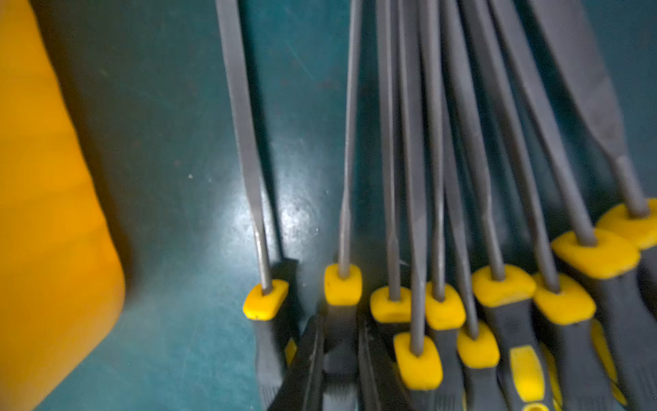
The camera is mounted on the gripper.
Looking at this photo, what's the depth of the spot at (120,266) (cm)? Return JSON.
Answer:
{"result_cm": 9.3}
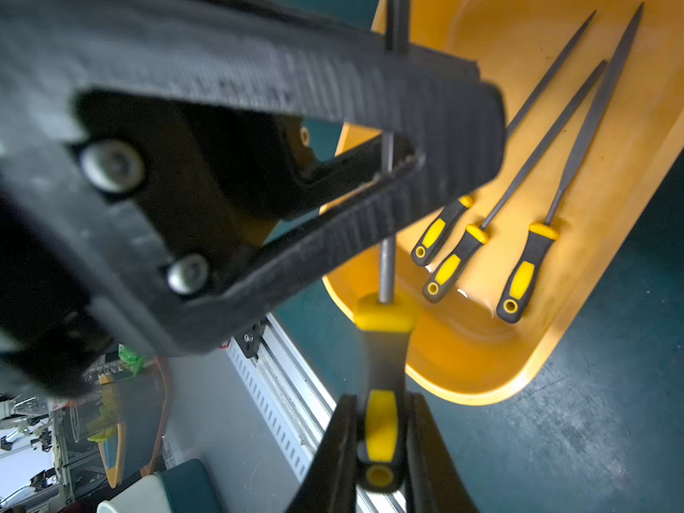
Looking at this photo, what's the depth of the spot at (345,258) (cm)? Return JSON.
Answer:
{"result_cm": 6.2}
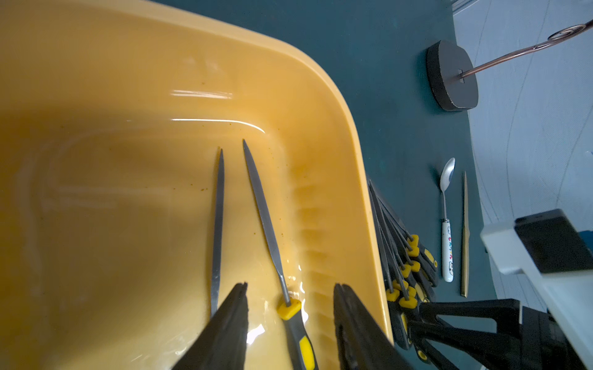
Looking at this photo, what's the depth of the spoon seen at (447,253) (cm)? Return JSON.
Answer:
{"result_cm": 31.1}
